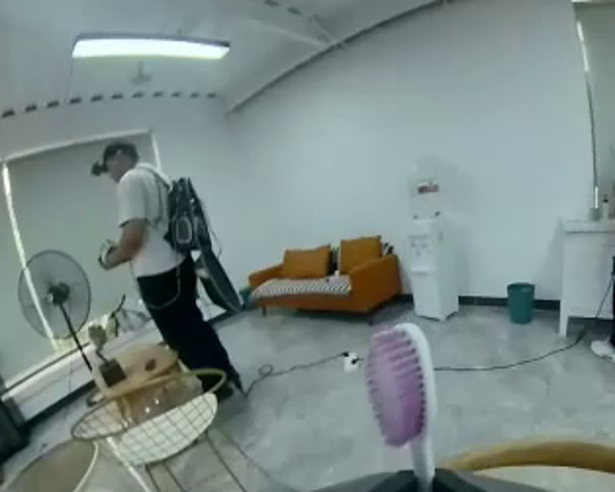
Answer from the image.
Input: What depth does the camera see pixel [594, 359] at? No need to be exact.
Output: Approx. 1.0 m.
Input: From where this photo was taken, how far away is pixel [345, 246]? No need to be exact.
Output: Approx. 3.2 m.
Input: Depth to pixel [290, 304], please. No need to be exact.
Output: Approx. 3.2 m.
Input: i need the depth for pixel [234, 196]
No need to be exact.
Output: Approx. 4.3 m.
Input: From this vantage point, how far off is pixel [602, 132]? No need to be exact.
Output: Approx. 1.4 m.
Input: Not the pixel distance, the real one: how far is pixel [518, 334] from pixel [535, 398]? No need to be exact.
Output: Approx. 0.7 m.
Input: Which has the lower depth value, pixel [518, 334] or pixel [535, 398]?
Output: Pixel [535, 398].
